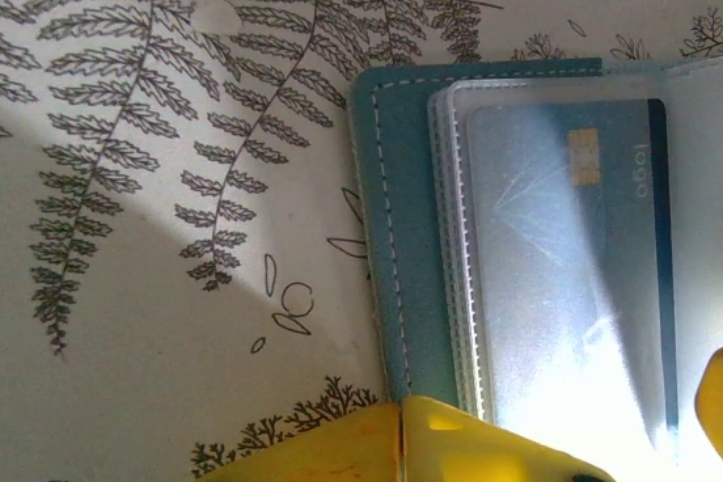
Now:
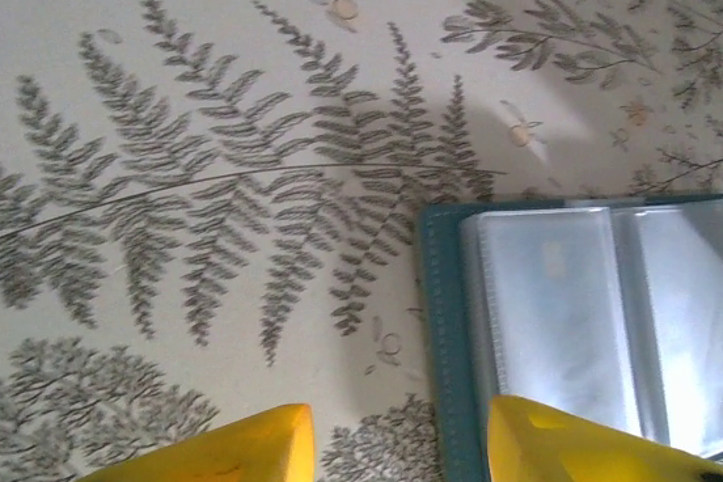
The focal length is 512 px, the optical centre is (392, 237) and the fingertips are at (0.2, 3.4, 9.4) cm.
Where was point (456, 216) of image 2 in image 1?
[421, 88]
